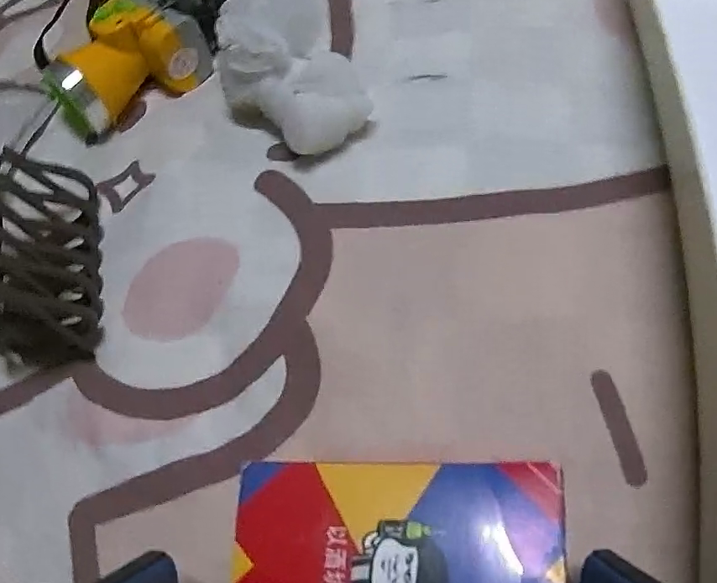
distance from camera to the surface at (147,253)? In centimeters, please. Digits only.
24.2
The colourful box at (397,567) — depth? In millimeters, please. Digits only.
147
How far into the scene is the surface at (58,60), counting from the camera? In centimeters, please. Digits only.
27.8
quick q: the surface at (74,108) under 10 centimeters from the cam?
No.
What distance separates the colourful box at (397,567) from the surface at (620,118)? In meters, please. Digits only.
0.183
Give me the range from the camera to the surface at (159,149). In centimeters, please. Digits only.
27.8
